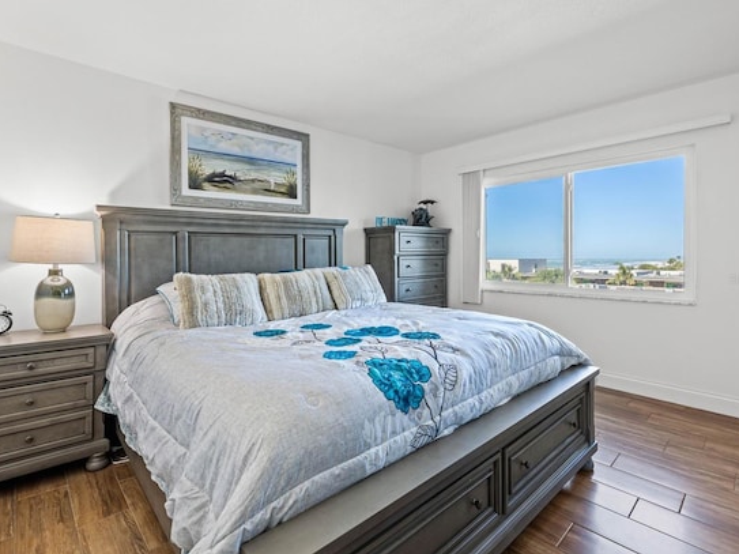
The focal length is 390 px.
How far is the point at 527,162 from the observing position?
401 cm

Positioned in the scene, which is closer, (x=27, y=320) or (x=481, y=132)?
(x=27, y=320)

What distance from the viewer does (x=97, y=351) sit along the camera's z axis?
207 cm

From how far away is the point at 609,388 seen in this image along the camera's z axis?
3.59 metres

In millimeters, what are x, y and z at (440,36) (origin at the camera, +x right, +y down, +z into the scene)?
(394, -1374, 2270)

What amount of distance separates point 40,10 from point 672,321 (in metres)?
4.64

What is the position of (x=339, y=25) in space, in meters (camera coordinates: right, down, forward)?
(-0.17, -1.37, 2.12)

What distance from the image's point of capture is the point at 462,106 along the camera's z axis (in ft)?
11.1

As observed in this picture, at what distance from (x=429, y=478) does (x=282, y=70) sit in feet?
8.39

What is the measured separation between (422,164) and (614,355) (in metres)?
2.89

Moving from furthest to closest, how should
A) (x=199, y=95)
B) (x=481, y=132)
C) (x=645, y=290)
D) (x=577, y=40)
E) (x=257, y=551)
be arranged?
(x=481, y=132), (x=645, y=290), (x=199, y=95), (x=577, y=40), (x=257, y=551)

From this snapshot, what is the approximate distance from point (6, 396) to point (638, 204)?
4585 mm

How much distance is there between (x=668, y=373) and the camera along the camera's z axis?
3.29m

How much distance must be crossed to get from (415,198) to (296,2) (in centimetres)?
316

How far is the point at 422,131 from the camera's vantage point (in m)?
4.00

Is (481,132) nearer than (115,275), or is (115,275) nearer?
(115,275)

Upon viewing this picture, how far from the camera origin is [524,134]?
13.1 feet

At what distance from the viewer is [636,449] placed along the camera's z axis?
95.9 inches

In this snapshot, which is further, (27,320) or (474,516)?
(27,320)

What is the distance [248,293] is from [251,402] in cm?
144

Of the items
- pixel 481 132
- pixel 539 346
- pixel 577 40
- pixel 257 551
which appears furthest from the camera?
pixel 481 132

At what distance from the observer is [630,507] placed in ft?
6.14

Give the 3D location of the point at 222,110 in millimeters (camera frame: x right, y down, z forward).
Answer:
(-1190, -1333, 3067)
